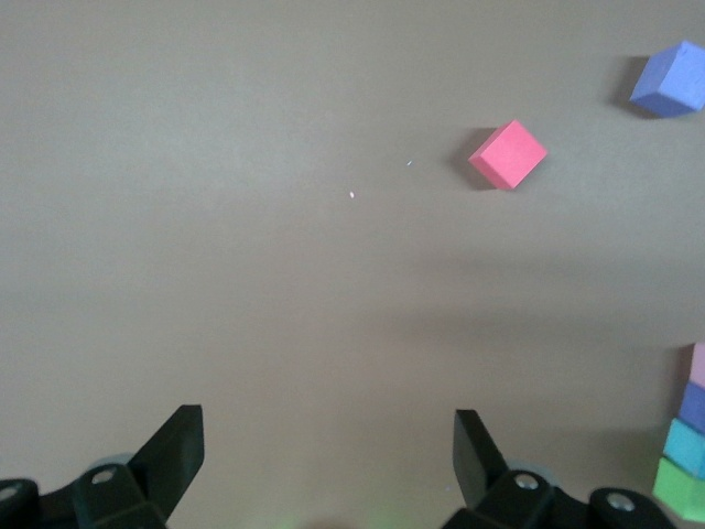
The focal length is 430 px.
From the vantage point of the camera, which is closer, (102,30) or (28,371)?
(102,30)

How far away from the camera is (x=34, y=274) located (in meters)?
0.62

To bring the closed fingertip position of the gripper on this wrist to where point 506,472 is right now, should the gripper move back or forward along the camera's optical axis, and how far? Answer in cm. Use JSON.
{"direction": "back", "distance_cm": 5.2}

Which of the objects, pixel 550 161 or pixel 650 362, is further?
pixel 650 362

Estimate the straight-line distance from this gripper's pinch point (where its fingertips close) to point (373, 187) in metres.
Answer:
0.47

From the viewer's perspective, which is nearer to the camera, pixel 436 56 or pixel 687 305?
pixel 436 56

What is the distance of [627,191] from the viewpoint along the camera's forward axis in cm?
59.1

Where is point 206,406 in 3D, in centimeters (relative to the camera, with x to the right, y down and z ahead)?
(-22.9, 21.0, 65.3)

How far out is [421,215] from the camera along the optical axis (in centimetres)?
60.0

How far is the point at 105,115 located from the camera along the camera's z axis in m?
0.58

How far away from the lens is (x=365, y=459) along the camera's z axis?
0.67m

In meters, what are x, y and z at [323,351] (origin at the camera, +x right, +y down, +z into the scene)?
(-0.048, 0.121, 0.635)

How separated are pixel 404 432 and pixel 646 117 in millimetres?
564

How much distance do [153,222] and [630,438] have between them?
0.79m

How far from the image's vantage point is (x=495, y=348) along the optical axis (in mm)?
633

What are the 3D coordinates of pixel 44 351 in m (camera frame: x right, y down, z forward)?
(-0.470, 0.123, 0.638)

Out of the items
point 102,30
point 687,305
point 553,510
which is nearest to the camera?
point 553,510

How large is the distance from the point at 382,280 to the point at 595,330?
324 mm

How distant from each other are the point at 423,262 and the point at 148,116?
1.412 ft

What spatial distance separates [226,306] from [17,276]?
0.31 metres

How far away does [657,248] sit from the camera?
60.4 cm

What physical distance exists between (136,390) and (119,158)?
13.60 inches

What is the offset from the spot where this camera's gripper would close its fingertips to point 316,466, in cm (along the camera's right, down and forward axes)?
(-5.1, 24.8, 50.4)

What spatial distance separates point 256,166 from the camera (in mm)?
589

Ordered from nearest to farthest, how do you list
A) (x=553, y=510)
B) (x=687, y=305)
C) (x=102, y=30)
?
(x=553, y=510), (x=102, y=30), (x=687, y=305)

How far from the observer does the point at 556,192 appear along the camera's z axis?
592mm

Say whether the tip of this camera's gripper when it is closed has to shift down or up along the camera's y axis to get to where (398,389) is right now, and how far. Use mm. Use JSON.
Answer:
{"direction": "down", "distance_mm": 119}
